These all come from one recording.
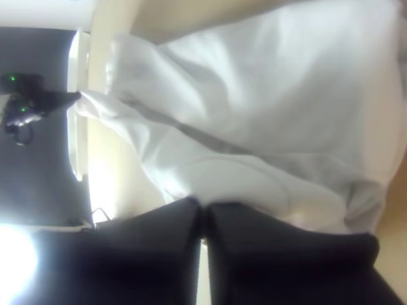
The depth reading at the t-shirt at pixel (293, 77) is 7.9 inches.
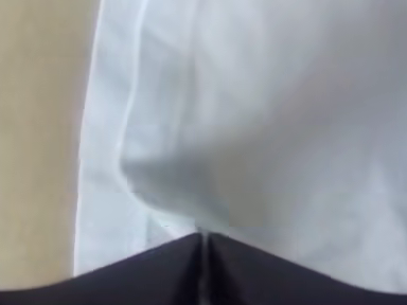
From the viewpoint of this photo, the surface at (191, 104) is 5.9 inches away.
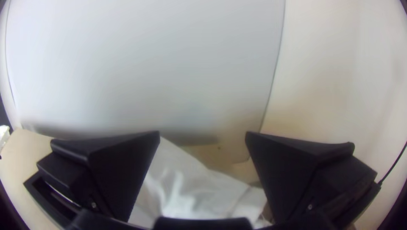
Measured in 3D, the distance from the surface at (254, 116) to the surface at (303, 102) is 10.1 inches.
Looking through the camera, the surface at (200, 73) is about 20.8 inches away.
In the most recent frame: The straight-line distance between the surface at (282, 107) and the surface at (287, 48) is 10.3 inches.
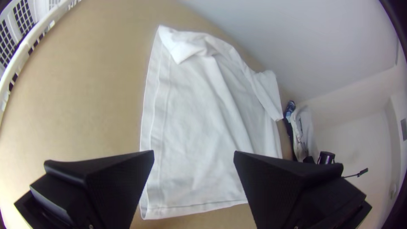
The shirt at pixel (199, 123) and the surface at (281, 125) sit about 18.5 inches from each other.
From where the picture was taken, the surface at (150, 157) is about 4.1 inches away.
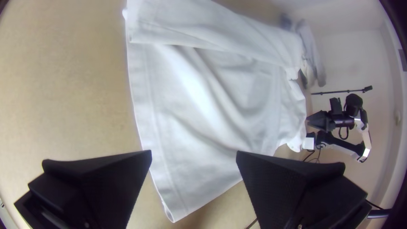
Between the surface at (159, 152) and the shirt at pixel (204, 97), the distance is 4.0 inches.
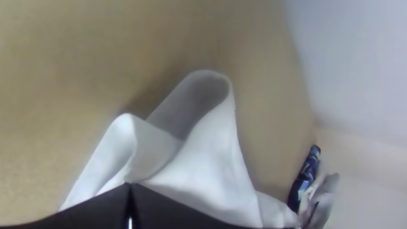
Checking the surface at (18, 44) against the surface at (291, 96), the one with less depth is the surface at (18, 44).
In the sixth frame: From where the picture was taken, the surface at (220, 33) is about 7.9 inches away.
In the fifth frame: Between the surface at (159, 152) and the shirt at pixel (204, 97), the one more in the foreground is the surface at (159, 152).
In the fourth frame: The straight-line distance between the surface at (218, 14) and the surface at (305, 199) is 28.6 inches.
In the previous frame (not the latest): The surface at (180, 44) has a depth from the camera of 7.8 inches.
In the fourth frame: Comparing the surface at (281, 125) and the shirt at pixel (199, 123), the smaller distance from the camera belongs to the shirt at pixel (199, 123).
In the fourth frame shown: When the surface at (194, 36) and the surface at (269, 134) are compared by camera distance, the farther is the surface at (269, 134).
